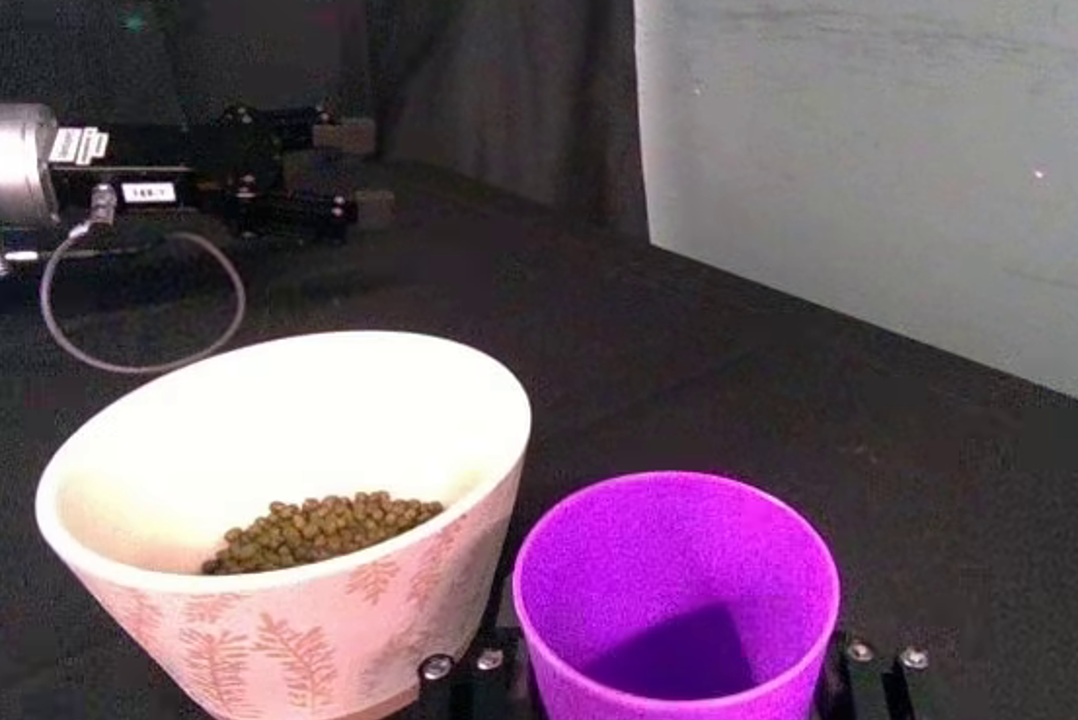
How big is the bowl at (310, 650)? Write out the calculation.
Actual size ~ 13.2 cm
Edges: (148, 654), (476, 350)
Size in pixels = sqrt((476 - 148)**2 + (654 - 350)**2) = 447 px
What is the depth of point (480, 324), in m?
0.484
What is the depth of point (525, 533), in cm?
30.5
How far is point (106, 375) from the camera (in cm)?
43.3
